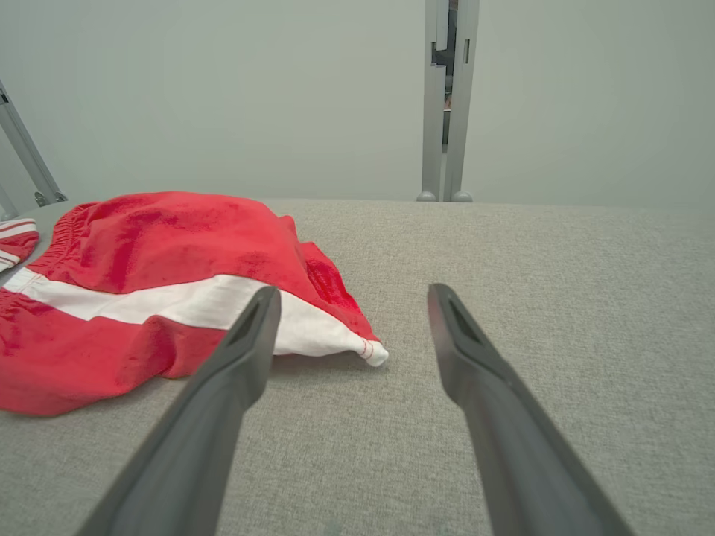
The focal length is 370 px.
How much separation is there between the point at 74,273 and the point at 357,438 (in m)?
0.25

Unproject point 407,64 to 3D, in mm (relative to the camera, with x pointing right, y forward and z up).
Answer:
(85, 628, 348)

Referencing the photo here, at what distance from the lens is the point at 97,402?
0.23 metres

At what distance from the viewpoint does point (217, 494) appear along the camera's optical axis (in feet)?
0.21

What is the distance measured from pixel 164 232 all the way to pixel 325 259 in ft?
0.40

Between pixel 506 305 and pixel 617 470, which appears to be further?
pixel 506 305

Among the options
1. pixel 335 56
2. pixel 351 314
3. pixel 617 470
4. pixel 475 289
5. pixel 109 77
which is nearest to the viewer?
pixel 617 470

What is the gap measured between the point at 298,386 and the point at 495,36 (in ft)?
2.03

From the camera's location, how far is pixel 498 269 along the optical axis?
30.7 centimetres

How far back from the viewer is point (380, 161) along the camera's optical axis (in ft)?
2.42

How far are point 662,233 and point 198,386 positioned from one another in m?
0.43

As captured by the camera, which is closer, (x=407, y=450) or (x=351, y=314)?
(x=407, y=450)

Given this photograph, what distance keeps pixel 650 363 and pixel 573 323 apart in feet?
0.15

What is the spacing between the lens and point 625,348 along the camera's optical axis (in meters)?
0.24

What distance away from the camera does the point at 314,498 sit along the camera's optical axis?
17.8 cm

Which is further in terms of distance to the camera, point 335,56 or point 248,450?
point 335,56

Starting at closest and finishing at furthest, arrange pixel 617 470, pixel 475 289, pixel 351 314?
pixel 617 470 < pixel 351 314 < pixel 475 289

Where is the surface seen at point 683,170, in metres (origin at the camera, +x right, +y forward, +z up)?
(0.552, 0.629, 0.166)

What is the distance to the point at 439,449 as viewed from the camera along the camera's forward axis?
0.632 feet

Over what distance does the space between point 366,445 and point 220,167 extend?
2.492 feet

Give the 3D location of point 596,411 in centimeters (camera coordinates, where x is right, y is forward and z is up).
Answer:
(13.1, 20.5, -7.9)

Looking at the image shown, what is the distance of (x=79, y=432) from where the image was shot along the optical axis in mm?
213

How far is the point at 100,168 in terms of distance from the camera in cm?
87.4
